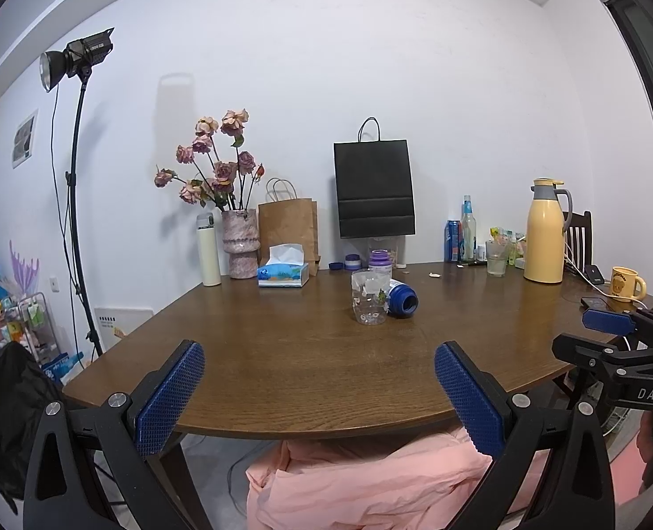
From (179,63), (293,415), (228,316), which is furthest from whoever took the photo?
(179,63)

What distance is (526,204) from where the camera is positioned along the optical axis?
1.004 m

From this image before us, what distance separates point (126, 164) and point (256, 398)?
1168 millimetres

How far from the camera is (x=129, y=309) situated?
3.359 ft

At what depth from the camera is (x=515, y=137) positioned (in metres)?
0.943

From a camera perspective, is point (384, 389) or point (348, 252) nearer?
point (384, 389)

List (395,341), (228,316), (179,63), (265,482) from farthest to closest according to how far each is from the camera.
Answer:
(179,63)
(228,316)
(395,341)
(265,482)

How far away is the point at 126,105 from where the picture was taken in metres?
0.841

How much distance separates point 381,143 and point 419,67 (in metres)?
0.485

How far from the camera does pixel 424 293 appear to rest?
66.0 centimetres

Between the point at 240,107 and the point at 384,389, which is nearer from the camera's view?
the point at 384,389

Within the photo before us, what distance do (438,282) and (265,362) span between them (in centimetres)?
56.9

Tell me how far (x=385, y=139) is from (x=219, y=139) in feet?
2.085

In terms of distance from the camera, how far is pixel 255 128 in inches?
35.93

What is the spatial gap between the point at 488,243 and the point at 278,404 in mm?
778

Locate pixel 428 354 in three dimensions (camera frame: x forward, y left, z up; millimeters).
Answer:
(369, -152, -132)

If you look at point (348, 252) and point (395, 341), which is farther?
point (348, 252)

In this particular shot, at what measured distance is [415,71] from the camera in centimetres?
88.3

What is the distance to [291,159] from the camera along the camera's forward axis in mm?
943

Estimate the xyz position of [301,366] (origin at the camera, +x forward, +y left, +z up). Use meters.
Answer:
(0.365, 0.035, -0.143)

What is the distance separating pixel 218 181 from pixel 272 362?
1.965 ft

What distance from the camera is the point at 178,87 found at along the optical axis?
2.792ft

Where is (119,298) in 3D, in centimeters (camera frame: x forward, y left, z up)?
(101.4, 98.0, -16.2)
